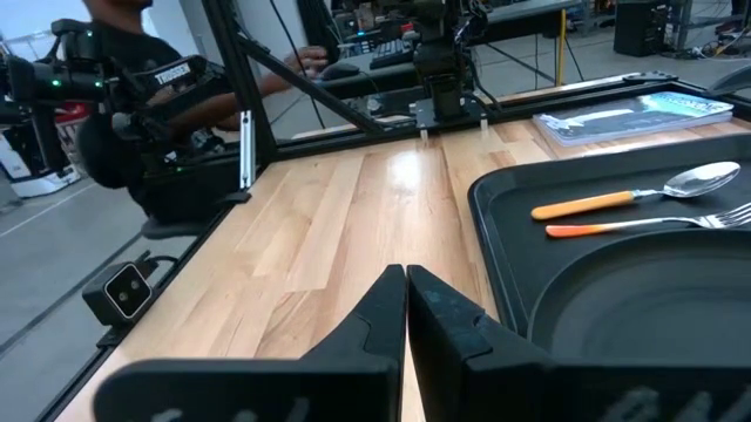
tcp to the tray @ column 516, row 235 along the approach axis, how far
It's 25.3 centimeters.
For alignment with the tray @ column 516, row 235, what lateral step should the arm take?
Probably 13.3 centimeters right.
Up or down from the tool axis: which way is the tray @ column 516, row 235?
Shift down.
